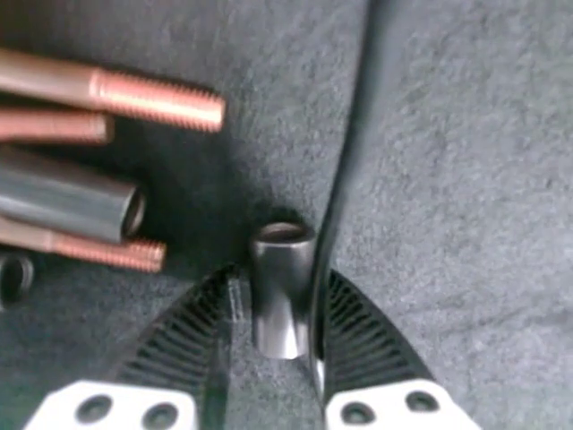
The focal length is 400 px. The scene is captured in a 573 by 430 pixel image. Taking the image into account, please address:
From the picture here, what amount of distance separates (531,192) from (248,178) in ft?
0.25

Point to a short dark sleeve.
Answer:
(282, 296)

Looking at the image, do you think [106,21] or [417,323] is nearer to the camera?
[106,21]

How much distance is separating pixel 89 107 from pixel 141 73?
0.01m

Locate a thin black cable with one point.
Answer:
(352, 133)

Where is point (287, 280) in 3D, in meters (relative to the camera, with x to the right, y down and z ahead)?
(-0.002, 0.017, 0.106)

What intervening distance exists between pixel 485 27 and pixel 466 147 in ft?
0.09

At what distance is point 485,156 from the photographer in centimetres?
10.4

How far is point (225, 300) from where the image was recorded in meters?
0.11

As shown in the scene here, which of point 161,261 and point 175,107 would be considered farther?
point 161,261

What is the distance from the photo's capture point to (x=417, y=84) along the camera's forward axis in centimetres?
9.8

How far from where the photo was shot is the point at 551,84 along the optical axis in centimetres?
9.7

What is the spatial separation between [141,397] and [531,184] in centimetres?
10.4

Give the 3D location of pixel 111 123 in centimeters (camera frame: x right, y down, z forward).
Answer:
(-4.7, -2.3, 10.3)

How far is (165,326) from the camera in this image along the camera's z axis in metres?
0.09

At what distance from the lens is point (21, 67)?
0.294 ft

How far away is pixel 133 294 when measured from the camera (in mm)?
123

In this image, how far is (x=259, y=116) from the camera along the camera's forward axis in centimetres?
10.3
